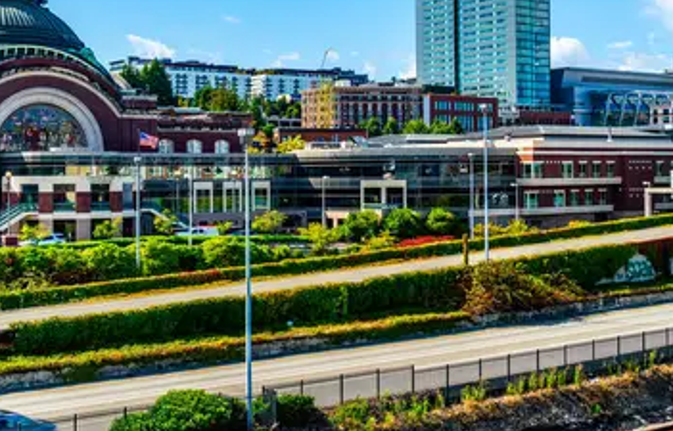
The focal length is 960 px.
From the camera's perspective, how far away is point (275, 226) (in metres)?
75.8

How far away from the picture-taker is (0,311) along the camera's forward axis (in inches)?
1616

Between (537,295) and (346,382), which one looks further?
(537,295)

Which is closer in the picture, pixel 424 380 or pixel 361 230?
pixel 424 380

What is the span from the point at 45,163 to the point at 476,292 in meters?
42.1

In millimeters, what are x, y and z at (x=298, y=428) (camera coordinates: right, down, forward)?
(-1142, 6247, 28616)

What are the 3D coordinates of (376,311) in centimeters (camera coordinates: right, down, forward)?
(182, 438, 4450)

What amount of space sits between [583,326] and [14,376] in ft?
83.7

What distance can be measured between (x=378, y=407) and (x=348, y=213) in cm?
4970

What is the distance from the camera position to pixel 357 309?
43.9 metres

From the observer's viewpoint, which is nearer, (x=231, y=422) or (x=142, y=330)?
(x=231, y=422)

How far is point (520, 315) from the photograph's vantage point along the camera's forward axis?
4642cm

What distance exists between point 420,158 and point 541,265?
3166cm

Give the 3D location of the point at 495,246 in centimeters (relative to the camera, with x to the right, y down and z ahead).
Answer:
(939, 179, 5771)

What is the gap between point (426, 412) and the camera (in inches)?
1197

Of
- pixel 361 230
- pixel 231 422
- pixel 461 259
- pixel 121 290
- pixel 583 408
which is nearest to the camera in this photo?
pixel 231 422

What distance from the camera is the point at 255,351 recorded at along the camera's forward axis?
1512 inches

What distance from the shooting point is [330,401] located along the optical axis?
30.4m

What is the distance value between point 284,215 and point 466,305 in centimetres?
3554

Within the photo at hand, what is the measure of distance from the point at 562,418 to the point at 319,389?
8.39 metres

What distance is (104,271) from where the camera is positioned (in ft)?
155

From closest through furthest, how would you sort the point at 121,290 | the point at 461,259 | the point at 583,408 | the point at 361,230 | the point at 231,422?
the point at 231,422, the point at 583,408, the point at 121,290, the point at 461,259, the point at 361,230

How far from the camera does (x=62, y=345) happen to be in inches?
1427
